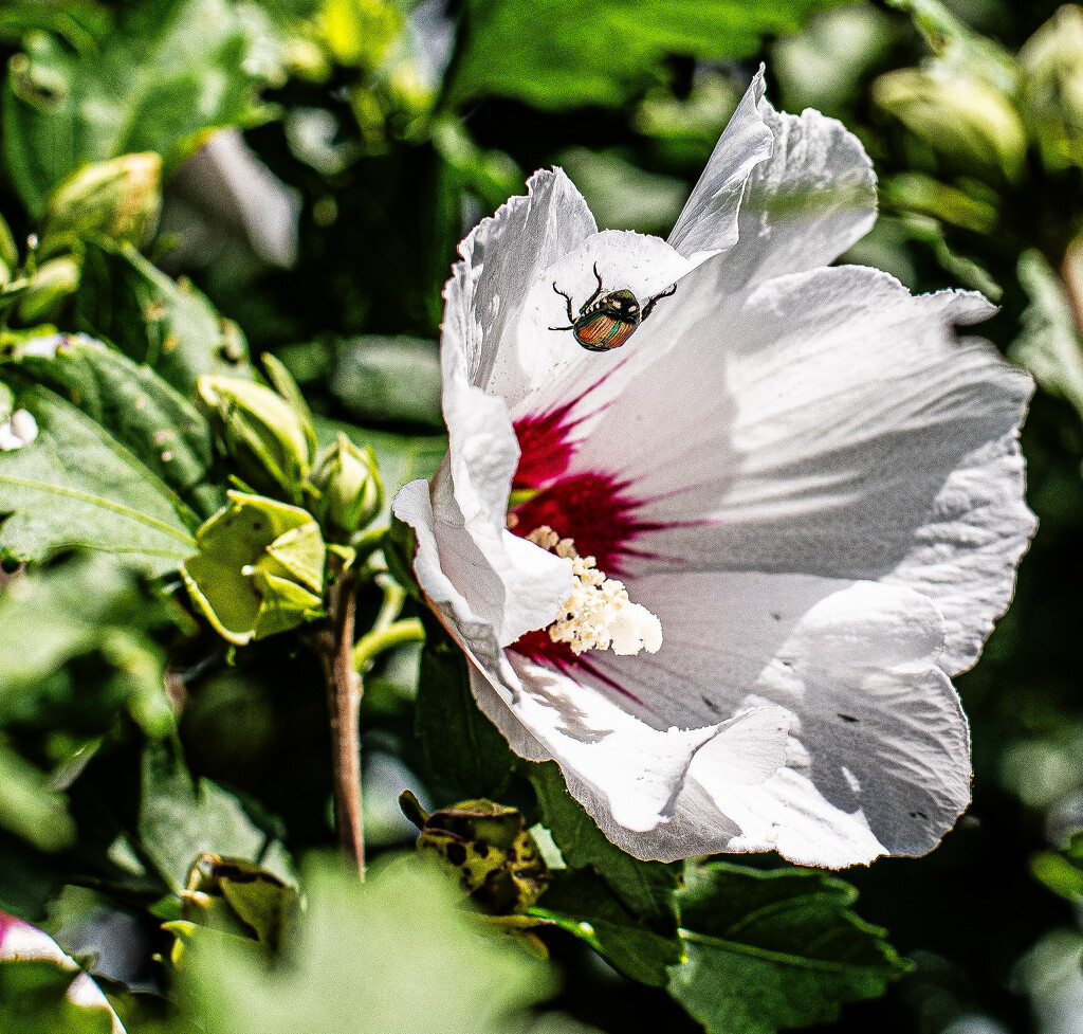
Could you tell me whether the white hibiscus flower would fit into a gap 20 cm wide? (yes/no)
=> Yes
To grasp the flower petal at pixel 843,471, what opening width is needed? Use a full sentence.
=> The flower petal at pixel 843,471 is roughly 5.1 cm across.
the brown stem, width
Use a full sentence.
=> The brown stem is approximately 0.3 cm in width.
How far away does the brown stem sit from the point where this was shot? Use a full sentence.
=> The range from the camera to the brown stem is 21.5 cm.
